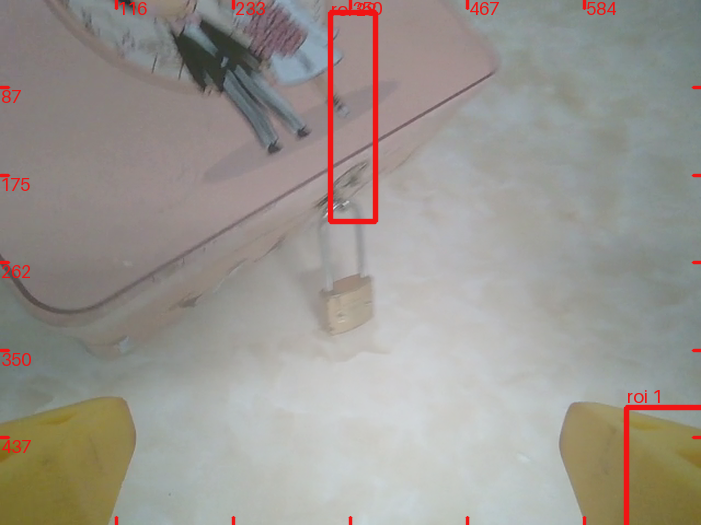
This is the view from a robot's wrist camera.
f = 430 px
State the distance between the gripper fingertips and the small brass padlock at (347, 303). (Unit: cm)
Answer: The gap from the gripper tips to the small brass padlock at (347, 303) is around 13.1 cm.
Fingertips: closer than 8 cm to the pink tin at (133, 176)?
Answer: no
